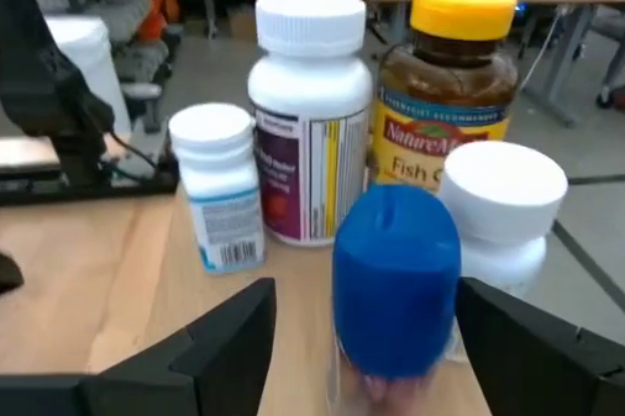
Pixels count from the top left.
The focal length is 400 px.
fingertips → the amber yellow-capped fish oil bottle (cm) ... 12
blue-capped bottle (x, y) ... x=397, y=278
